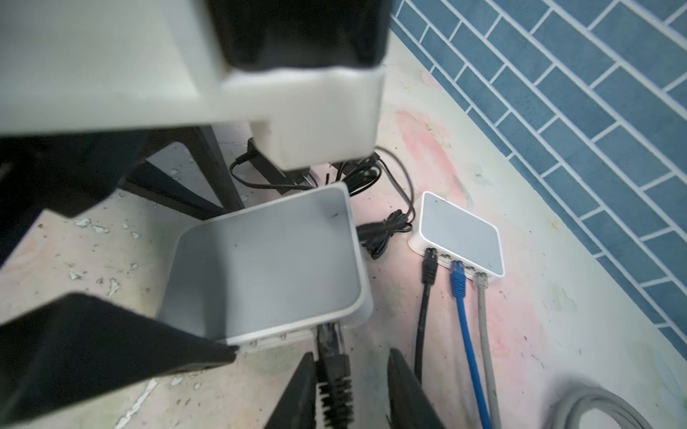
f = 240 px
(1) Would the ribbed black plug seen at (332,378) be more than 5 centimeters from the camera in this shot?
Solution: Yes
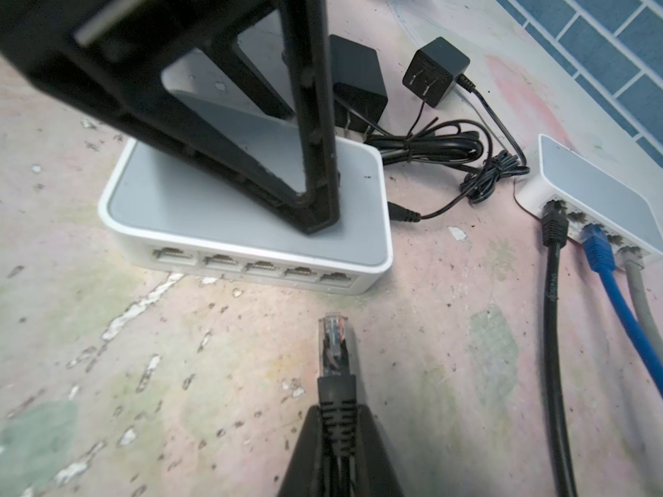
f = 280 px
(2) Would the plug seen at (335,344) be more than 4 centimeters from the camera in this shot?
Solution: Yes
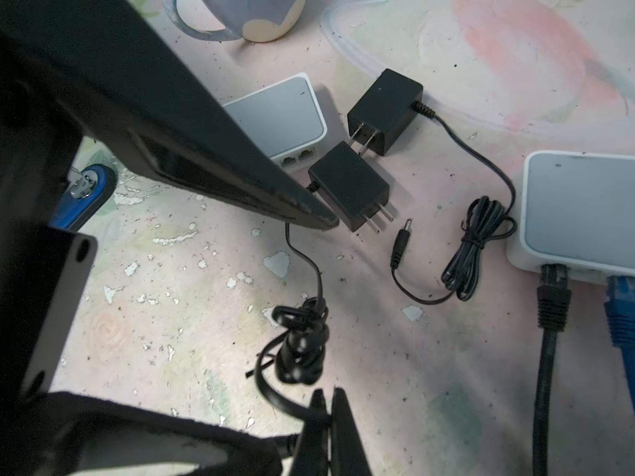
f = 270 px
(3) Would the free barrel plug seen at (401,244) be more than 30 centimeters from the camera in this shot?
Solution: No
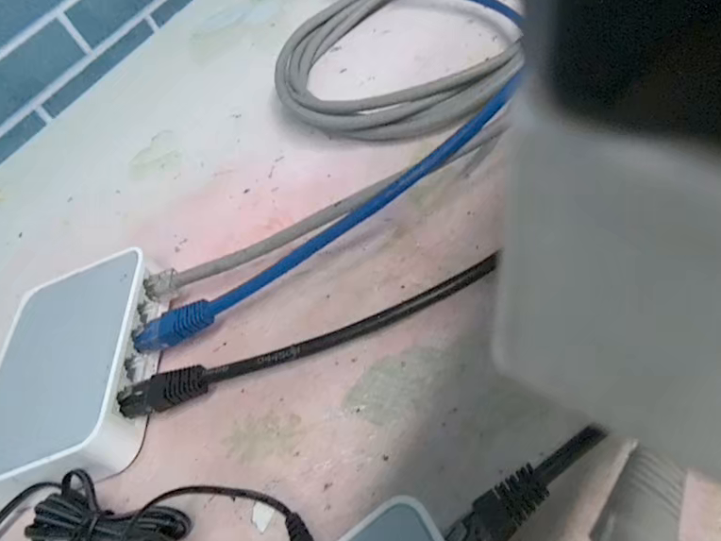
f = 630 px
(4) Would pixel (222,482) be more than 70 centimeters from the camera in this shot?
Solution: No
